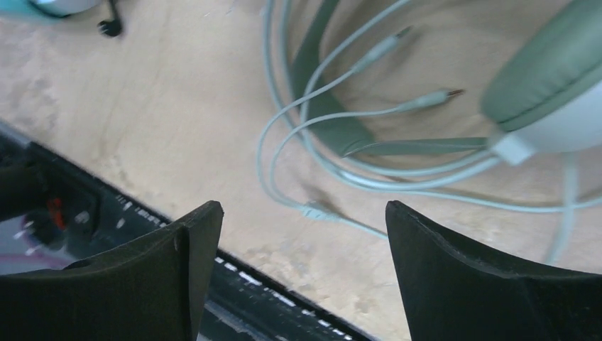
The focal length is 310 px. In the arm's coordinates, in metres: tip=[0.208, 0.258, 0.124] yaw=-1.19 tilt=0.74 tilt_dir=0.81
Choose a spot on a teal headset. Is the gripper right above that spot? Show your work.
Teal headset: at (542, 97)
Spot straight below the gripper: (355, 163)
Offset right in the picture ≈ 0.099 m
Offset up in the picture ≈ 0.051 m
Picture right, in the arm's axes = (cos(yaw), sin(yaw)) = (cos(-1.19), sin(-1.19)) = (0.372, -0.928)
Picture up, in the arm's axes = (-sin(yaw), cos(yaw)) = (0.928, 0.372)
Move = offset right × picture right + offset up × picture up = 0.099 × (0.372, -0.928) + 0.051 × (0.928, 0.372) = (0.084, -0.073) m
Target = tip + move = (0.208, 0.258) + (0.084, -0.073) = (0.292, 0.185) m
Distance to move = √(0.084² + (-0.073)²) = 0.111 m
Lined up (within 0.02 m)? 0.111 ≥ 0.02, so no
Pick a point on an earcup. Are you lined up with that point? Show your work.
Earcup: at (552, 70)
Spot straight below the gripper: (355, 163)
Offset right in the picture ≈ 0.100 m
Offset up in the picture ≈ 0.062 m
Picture right, in the arm's axes = (cos(yaw), sin(yaw)) = (cos(-1.19), sin(-1.19)) = (0.372, -0.928)
Picture up, in the arm's axes = (-sin(yaw), cos(yaw)) = (0.928, 0.372)
Move = offset right × picture right + offset up × picture up = 0.100 × (0.372, -0.928) + 0.062 × (0.928, 0.372) = (0.095, -0.070) m
Target = tip + move = (0.208, 0.258) + (0.095, -0.070) = (0.303, 0.188) m
Distance to move = √(0.095² + (-0.070)²) = 0.118 m
Lined up (within 0.02 m)? 0.118 ≥ 0.02, so no
